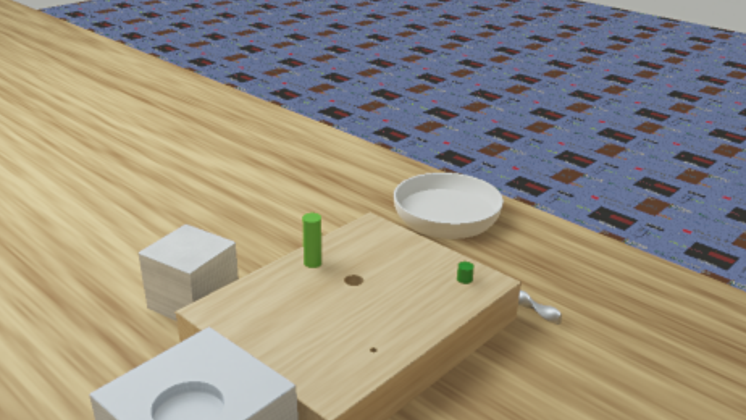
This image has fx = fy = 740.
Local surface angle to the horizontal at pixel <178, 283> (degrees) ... 90
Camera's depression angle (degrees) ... 29
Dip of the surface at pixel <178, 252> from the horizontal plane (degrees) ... 0
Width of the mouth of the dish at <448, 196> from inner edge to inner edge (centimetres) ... 8
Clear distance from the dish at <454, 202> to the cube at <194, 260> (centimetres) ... 14
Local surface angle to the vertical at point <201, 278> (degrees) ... 1
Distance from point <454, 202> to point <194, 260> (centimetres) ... 23
